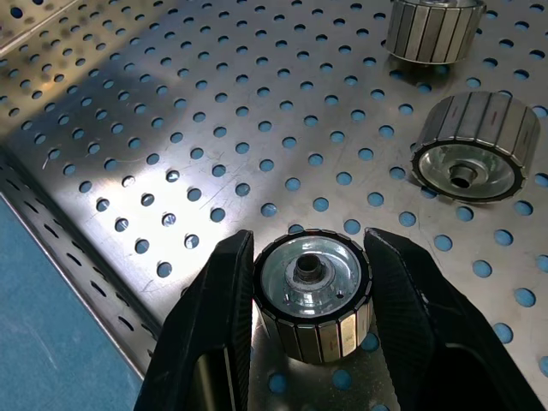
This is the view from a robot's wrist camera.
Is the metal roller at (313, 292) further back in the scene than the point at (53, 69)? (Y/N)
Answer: N
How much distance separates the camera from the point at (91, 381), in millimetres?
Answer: It's about 123 mm away.
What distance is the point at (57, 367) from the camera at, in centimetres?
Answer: About 12.7 cm.
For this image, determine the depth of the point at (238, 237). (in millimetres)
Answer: Depth: 94 mm.
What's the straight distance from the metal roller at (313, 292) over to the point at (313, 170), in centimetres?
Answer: About 7.7 cm apart.
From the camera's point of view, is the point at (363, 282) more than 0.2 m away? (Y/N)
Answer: N
